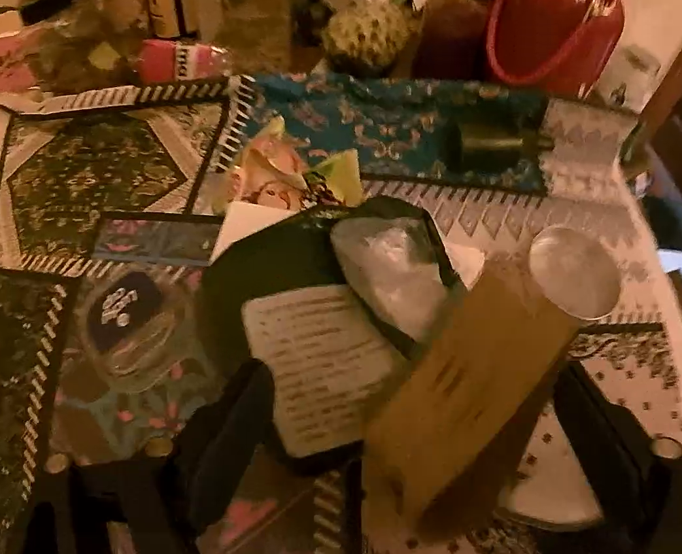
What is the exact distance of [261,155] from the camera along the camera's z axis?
0.763ft

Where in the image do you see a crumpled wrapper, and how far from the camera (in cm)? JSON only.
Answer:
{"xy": [287, 171], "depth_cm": 23.5}

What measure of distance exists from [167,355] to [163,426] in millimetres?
40

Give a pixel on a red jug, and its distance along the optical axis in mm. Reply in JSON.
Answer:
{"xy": [562, 13], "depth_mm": 199}

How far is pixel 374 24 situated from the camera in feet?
0.940

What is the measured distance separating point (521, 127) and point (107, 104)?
1.070 ft

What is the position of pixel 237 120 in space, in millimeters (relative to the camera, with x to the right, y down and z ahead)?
(-87, -123, 302)

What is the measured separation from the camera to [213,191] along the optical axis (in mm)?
267

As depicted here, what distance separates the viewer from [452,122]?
264 mm

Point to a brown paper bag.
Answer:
(464, 394)

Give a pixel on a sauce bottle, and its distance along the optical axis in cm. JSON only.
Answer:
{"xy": [457, 8], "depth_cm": 25.5}

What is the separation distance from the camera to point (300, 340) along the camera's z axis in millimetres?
149

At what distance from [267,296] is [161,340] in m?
0.100

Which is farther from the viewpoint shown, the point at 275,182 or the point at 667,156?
the point at 667,156

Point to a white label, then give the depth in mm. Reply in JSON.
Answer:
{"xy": [319, 360], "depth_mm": 147}

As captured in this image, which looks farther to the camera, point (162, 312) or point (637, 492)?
point (162, 312)

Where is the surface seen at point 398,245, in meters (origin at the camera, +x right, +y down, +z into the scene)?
(0.025, -0.014, 0.174)

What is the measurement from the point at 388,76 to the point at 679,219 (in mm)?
1466

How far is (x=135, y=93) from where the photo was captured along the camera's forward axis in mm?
266

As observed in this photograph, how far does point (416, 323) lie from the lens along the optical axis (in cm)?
15.6

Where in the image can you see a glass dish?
(129, 328)

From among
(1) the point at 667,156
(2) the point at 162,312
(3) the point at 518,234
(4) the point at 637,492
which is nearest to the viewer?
(4) the point at 637,492

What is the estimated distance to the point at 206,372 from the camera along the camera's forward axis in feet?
0.685
